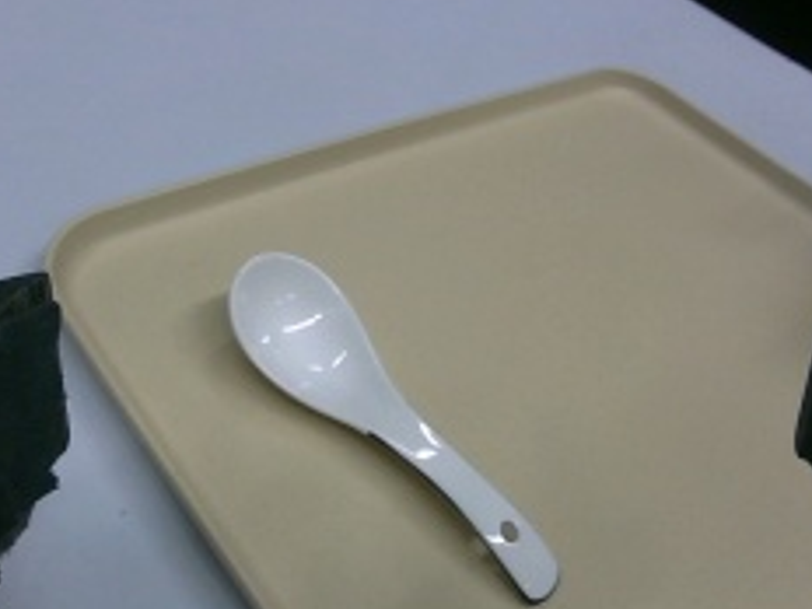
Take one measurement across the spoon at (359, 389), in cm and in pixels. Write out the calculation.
True size ≈ 13.4 cm
Opposite edges: (240, 270), (554, 584)
Size in pixels = √((554 − 240)² + (584 − 270)²) = 444 px
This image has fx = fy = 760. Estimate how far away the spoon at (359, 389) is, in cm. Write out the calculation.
Distance = focal length × true size ÷ size in pixels = 760 × 13.4 ÷ 444 = 22.9 cm
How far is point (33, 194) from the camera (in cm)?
28.2
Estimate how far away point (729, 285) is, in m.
0.348
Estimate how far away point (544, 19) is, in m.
0.517
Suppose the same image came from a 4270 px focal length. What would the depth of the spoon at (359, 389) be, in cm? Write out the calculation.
Distance = focal length × true size ÷ size in pixels = 4270 × 13.4 ÷ 444 = 128.9 cm
